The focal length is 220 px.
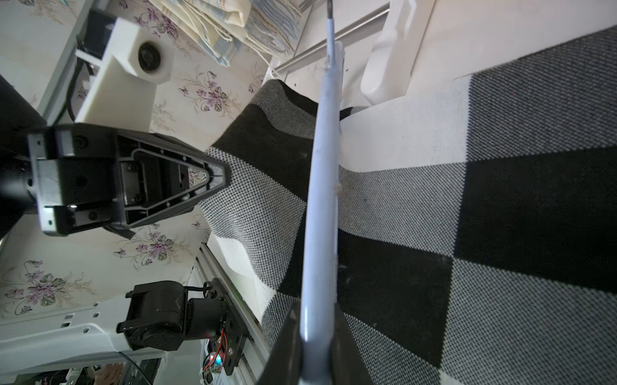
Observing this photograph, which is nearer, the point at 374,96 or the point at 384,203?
the point at 384,203

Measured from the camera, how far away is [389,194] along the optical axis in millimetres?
216

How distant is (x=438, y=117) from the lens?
0.665 feet

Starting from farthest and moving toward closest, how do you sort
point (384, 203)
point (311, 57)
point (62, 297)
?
1. point (62, 297)
2. point (311, 57)
3. point (384, 203)

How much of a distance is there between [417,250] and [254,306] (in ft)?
0.93

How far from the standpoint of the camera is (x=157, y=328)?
32.0 centimetres

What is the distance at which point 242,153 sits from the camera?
6.71 inches

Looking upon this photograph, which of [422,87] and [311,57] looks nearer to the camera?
[422,87]

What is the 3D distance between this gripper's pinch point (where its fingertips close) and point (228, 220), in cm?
10.5

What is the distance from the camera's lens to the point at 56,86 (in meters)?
0.45

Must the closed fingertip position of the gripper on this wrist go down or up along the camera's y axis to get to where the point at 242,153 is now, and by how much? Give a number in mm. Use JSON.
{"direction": "up", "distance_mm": 78}

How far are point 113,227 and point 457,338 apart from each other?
25.5cm

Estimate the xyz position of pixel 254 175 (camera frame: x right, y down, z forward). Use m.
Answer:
(-0.044, -0.012, 0.169)

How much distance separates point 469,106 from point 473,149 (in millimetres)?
37

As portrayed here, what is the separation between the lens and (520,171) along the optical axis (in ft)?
0.48

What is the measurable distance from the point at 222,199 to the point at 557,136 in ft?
0.76

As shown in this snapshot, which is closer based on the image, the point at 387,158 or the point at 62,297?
the point at 387,158

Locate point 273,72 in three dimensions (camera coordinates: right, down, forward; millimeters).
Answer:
(-91, -270, 526)

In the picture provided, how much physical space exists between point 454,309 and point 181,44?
78.7 centimetres

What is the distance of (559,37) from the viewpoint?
0.524 ft

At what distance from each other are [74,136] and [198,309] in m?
0.34

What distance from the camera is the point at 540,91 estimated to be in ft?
0.50

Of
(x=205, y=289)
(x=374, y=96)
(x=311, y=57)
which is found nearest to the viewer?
(x=374, y=96)

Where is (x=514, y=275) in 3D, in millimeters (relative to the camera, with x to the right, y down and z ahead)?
(128, 49, 136)

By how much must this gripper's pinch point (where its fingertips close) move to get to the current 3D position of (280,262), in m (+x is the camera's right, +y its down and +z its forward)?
(-0.025, 0.002, 0.075)

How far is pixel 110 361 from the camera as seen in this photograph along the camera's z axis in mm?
303

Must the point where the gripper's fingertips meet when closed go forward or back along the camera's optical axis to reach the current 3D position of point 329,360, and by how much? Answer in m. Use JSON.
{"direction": "back", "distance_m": 0.031}
